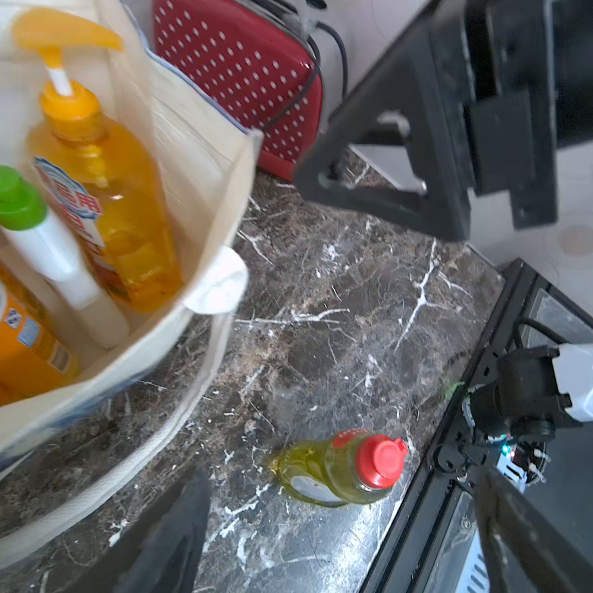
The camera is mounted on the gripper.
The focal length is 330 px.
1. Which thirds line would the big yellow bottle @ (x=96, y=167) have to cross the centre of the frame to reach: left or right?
right
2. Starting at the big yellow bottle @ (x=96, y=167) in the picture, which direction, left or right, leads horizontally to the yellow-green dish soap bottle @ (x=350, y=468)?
right
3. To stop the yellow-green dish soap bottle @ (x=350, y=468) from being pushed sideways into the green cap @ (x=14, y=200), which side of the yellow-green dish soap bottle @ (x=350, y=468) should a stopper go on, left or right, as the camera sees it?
left
